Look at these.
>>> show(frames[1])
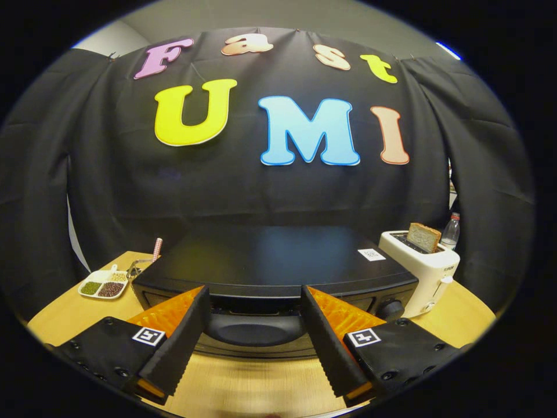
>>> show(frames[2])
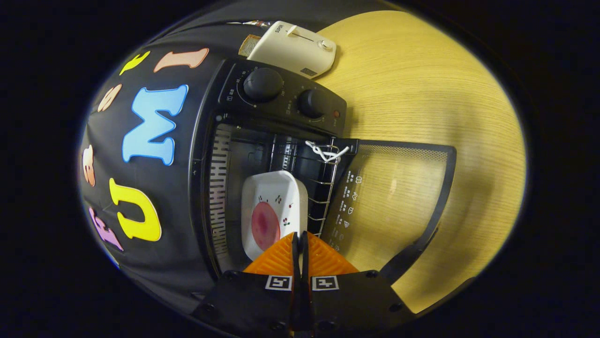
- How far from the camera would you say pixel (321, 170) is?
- 0.179 m.
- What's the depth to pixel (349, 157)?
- 0.166 m.
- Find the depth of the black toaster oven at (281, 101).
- 0.138 m.
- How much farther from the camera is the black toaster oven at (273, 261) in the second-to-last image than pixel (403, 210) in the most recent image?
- 0.075 m.
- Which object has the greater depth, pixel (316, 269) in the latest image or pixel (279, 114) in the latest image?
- Pixel (279, 114) in the latest image.
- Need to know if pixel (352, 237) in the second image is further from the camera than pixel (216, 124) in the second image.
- Yes.
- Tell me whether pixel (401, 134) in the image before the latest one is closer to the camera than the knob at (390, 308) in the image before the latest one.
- No.
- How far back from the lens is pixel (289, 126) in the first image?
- 0.534 m.
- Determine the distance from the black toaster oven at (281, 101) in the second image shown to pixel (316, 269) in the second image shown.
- 0.169 m.
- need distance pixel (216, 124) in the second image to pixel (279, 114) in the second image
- 0.064 m.
